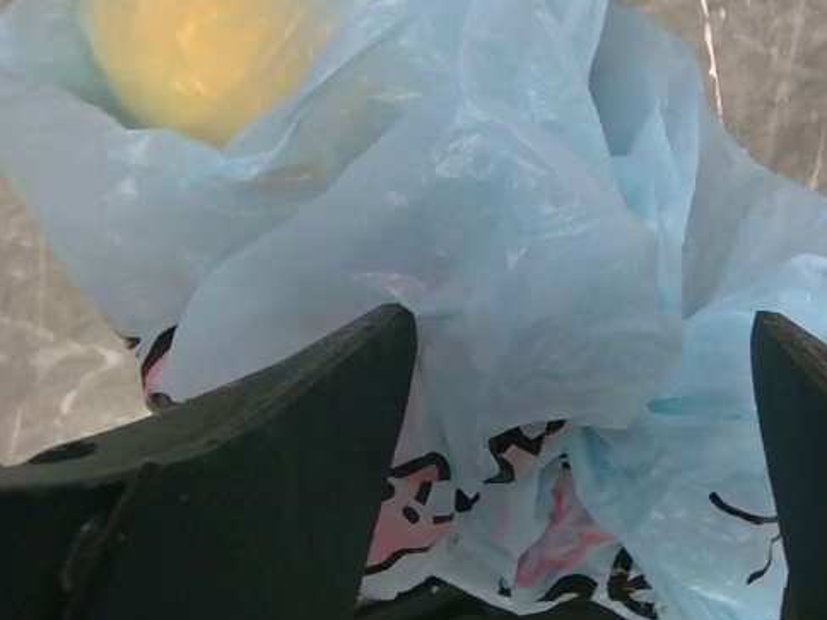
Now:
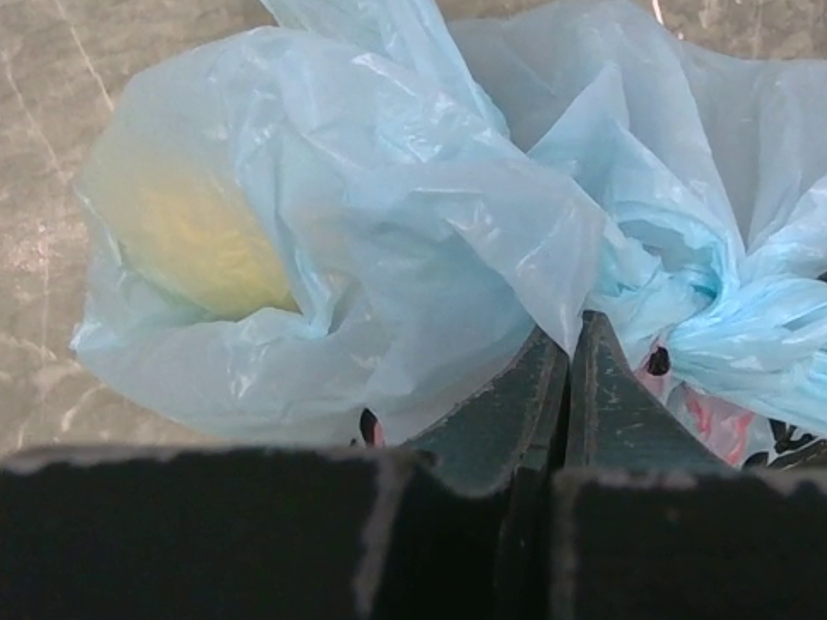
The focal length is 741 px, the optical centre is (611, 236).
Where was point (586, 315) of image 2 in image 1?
moved
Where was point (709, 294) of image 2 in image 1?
moved
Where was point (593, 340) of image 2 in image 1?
on the gripper
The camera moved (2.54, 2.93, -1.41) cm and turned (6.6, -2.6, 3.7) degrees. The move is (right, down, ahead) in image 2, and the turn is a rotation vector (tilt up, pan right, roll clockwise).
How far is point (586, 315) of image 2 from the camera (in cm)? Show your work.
In image 1: it moved, so can't triangulate
Depth by eye ≈ 13.9 cm
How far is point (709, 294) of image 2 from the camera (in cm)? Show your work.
In image 1: it moved, so can't triangulate
Depth by eye ≈ 16.7 cm
